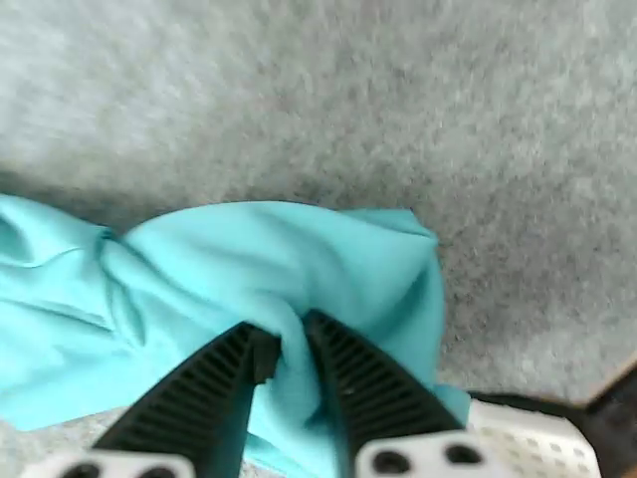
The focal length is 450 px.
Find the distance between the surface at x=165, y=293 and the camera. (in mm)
152 millimetres
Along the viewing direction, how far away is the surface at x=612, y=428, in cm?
22.4 centimetres
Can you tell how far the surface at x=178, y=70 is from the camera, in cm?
20.8 centimetres
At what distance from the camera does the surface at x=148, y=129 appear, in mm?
217 millimetres
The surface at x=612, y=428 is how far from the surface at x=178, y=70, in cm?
27.0 centimetres
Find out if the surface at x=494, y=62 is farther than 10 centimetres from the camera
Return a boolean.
True
